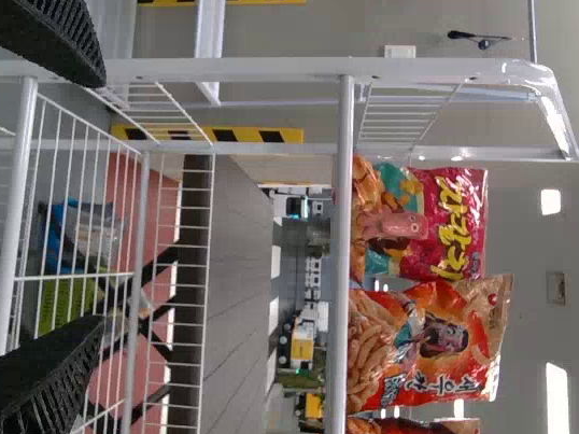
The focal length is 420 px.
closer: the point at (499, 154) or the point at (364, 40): The point at (499, 154).
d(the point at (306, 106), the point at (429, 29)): 56 cm.
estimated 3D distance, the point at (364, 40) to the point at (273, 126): 49 cm.
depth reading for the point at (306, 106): 164 cm.
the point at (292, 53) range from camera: 167 cm.
